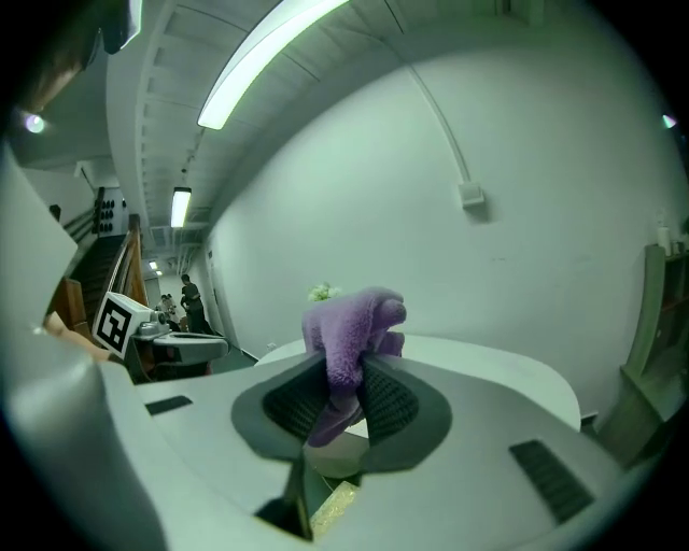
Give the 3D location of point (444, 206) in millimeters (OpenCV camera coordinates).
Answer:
(418, -284, 591)

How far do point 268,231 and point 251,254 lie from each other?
16.63 inches

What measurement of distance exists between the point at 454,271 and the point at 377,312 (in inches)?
26.53

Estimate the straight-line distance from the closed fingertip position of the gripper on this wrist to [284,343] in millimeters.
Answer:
1560

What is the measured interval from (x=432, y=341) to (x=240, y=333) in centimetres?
257.2

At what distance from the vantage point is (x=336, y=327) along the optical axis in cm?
9.7

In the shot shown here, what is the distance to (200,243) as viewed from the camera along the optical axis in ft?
10.238

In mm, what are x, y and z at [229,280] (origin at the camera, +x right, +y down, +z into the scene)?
(-1654, 95, 2076)

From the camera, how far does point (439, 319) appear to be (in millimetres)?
666

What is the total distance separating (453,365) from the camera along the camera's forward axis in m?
0.465

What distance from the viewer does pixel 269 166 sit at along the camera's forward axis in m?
1.205

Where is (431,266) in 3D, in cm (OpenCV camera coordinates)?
(38.0, -3.3, 66.2)

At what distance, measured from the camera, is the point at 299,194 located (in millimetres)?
1039

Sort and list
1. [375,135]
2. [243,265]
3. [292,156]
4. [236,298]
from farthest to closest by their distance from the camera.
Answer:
[236,298] → [243,265] → [292,156] → [375,135]

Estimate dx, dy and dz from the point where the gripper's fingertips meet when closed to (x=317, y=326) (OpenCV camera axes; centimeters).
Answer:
(-1.1, -1.8, -0.1)

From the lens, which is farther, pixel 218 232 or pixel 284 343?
pixel 218 232

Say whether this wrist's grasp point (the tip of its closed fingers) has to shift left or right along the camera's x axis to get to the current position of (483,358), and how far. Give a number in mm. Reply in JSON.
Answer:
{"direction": "right", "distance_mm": 505}

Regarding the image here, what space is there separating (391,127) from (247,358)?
120.44 inches

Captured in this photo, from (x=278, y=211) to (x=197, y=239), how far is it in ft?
11.628

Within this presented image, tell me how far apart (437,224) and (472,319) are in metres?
0.436

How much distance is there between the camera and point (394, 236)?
2.413 ft

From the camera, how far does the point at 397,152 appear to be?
650 mm

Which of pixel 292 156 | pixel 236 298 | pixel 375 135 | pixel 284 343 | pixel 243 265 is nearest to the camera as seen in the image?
pixel 375 135

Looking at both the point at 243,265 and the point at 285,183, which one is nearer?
the point at 285,183

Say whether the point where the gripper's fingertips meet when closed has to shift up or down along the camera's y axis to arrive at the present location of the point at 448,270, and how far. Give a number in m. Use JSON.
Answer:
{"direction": "up", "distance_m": 0.066}

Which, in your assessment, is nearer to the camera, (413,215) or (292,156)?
(413,215)

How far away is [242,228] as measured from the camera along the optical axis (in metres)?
1.604
